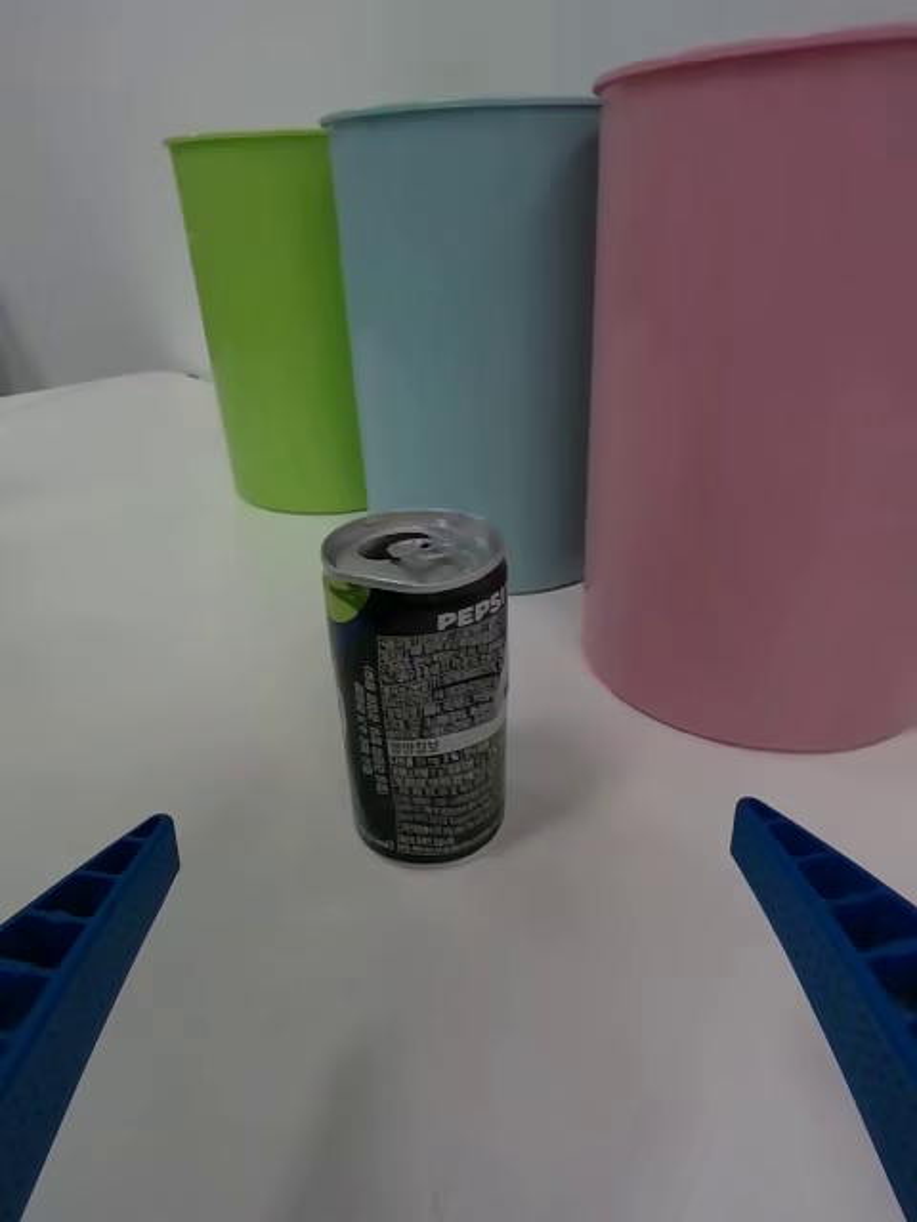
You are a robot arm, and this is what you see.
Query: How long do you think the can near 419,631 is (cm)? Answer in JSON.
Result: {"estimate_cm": 11.1}
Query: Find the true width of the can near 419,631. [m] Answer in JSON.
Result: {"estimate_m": 0.048}
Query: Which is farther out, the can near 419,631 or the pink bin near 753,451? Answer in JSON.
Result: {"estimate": "pink bin"}
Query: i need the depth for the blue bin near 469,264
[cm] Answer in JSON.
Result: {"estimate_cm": 32.4}
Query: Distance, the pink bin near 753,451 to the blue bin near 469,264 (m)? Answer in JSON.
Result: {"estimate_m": 0.157}
